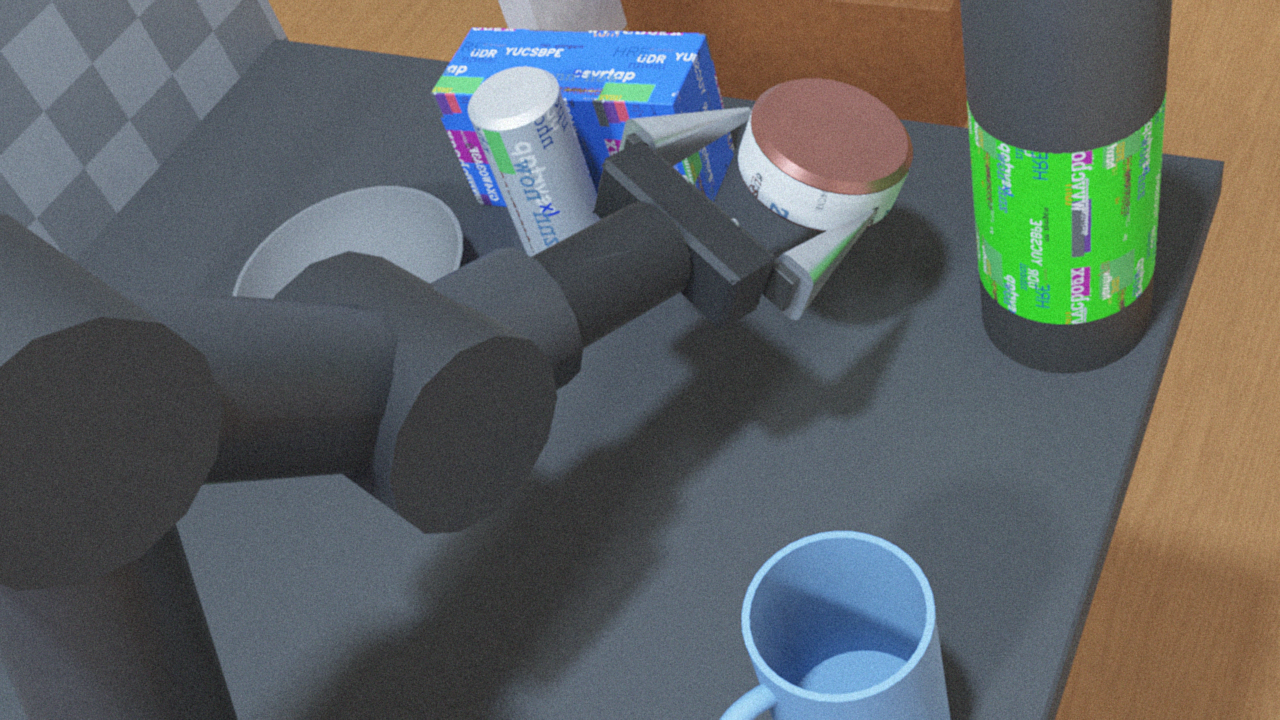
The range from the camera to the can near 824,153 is 67.9 centimetres.
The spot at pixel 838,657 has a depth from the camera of 64.3 centimetres.
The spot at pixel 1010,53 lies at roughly 57.8 centimetres from the camera.
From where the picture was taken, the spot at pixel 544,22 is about 231.5 centimetres away.
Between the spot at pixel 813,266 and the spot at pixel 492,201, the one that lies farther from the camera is the spot at pixel 492,201.
